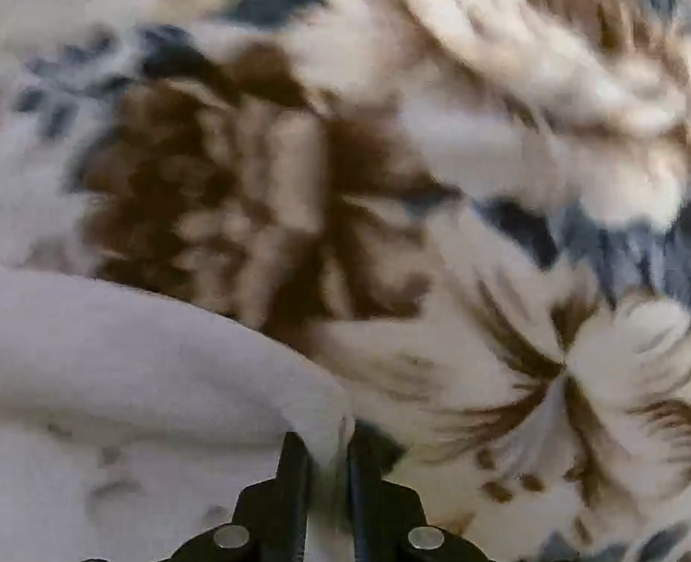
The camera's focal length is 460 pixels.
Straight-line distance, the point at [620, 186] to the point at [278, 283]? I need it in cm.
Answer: 14.4 centimeters.
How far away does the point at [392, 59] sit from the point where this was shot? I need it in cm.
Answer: 17.8 centimeters.
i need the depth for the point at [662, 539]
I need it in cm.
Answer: 14.7 centimeters.
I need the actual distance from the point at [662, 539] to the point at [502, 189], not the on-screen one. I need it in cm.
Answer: 17.3 centimeters.
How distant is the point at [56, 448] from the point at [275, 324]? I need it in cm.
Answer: 11.8 centimeters.
